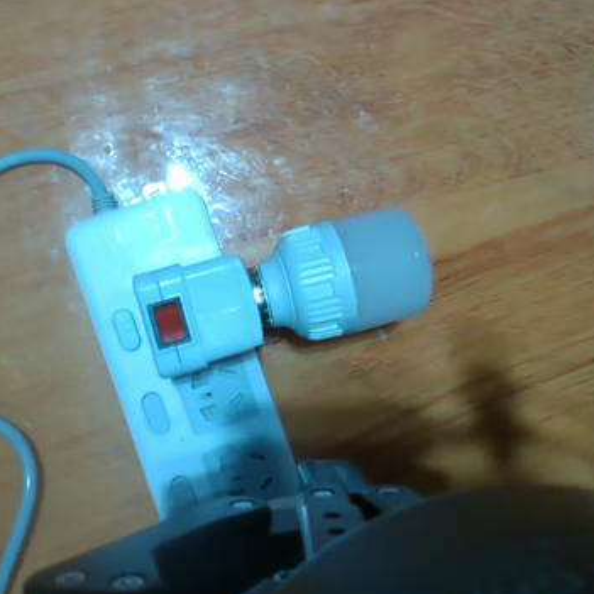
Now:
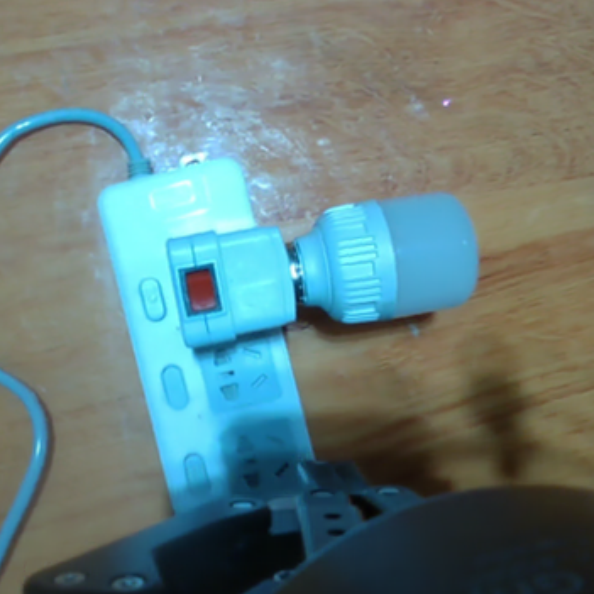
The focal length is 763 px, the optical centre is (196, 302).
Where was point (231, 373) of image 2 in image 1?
[208, 394]
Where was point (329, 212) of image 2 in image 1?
[287, 235]
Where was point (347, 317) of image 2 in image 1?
[313, 334]
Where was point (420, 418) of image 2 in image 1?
[397, 419]
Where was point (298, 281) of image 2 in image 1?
[263, 305]
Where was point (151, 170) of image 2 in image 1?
[115, 203]
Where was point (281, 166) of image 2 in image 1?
[241, 188]
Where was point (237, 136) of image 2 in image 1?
[196, 162]
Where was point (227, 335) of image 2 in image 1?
[199, 364]
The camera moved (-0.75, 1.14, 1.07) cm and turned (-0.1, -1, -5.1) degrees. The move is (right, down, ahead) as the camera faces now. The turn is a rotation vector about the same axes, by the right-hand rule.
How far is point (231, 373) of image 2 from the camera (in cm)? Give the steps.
Match in image 1: (208, 394)
Lens distortion: small
Corrected for the turn = (208, 394) rotated by (0.1, 1, 5.1) degrees = (213, 394)
Disparity in y = 394 - 373 = 21 px
Pixels from centre = 394 - 302 = 92 px
Depth = (focal length * move down - pixels from centre * move ahead) / disparity = (763 * 1.14 - 92 * 1.07) / 21 = (869.82 - 98.44) / 21 = 771.38 / 21 = 36.7 cm
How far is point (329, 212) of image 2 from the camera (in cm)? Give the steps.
Match in image 1: (287, 235)
Lens distortion: small
Corrected for the turn = (287, 235) rotated by (0.1, 1, 5.1) degrees = (306, 242)
Disparity in y = 242 - 212 = 30 px
Pixels from centre = 242 - 302 = -60 px
Depth = (focal length * move down - pixels from centre * move ahead) / disparity = (763 * 1.14 - (-60) * 1.07) / 30 = (869.82 - (-64.2)) / 30 = 934.02 / 30 = 31.1 cm
